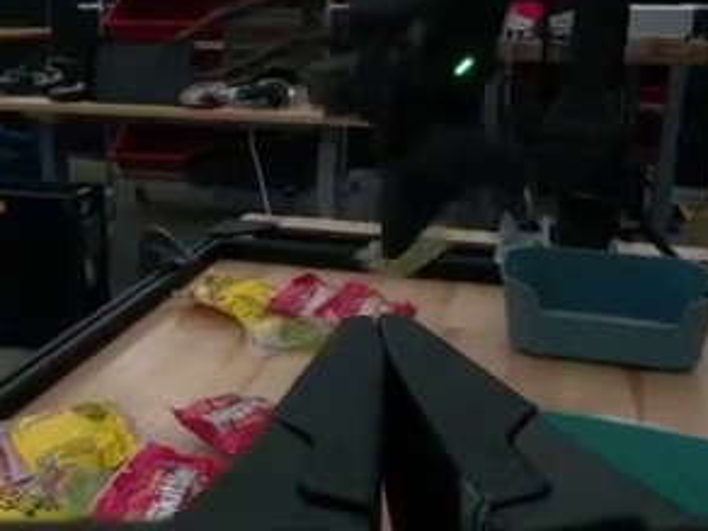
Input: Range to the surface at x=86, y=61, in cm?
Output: Approximately 289.6cm.
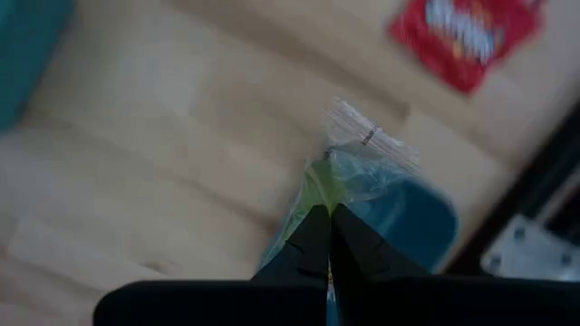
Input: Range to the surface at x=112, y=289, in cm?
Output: Approximately 26.7cm.
